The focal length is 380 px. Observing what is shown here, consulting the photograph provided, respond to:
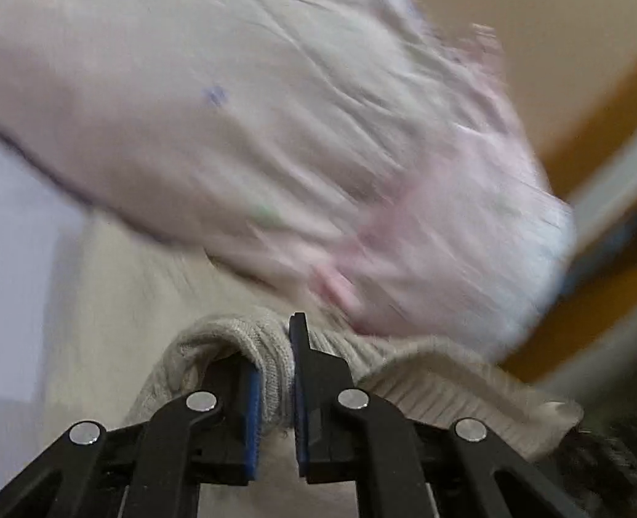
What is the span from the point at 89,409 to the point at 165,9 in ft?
0.943

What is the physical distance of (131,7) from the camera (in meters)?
0.214

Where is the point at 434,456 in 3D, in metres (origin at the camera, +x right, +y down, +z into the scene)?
(0.027, 0.044, 0.074)

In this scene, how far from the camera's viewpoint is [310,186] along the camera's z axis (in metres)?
0.370

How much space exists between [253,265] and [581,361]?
2.612 m

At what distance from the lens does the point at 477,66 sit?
46.7 centimetres

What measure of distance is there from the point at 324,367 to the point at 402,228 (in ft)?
1.305

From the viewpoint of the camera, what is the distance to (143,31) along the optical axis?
0.744 ft

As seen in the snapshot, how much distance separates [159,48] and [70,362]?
0.233 meters

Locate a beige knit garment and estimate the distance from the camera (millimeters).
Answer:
[218, 342], 102 millimeters

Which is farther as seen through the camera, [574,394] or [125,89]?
[574,394]

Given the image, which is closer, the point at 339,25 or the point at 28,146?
the point at 28,146

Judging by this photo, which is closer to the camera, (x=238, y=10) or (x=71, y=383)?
(x=71, y=383)

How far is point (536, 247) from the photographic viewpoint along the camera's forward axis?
531 mm

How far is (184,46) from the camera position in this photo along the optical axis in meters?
0.246

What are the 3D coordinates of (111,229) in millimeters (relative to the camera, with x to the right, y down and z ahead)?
(-172, -23, 284)

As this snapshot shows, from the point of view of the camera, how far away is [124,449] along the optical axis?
68 mm

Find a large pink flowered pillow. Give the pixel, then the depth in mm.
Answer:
(181, 65), 252 mm

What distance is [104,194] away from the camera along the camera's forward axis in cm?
29.0
